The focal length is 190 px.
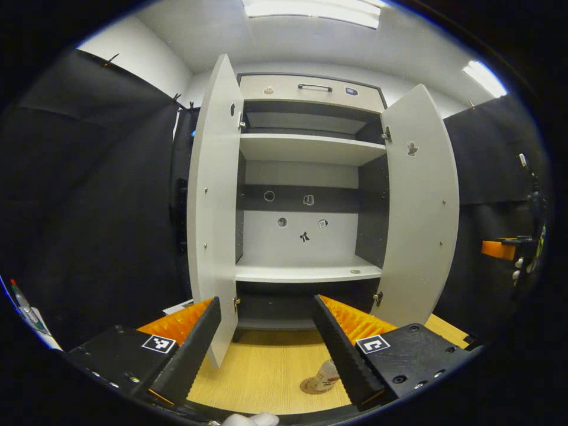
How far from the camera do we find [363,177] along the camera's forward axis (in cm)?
71.9

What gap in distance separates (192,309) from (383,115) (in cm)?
70.2

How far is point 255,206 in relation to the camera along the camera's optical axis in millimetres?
745

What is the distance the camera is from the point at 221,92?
27.7 centimetres

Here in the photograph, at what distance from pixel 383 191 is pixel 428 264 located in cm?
32.1

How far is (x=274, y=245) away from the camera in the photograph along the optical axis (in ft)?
2.502

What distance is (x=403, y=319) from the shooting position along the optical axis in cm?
35.7

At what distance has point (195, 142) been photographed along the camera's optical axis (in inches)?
9.33

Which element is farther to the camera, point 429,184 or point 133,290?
point 133,290

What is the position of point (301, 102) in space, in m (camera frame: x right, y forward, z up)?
(0.058, 0.490, 0.383)

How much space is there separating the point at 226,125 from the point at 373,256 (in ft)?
2.109

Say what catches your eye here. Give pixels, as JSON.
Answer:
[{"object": "bottle", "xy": [325, 376]}]

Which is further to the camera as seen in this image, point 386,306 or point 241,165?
point 241,165

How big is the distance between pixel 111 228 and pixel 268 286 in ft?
2.460

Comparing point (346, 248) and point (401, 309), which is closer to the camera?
point (401, 309)

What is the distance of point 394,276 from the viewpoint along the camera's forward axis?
46.1cm

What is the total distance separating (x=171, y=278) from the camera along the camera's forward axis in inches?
37.91

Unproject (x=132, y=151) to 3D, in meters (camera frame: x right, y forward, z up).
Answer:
(-0.698, 0.635, 0.335)
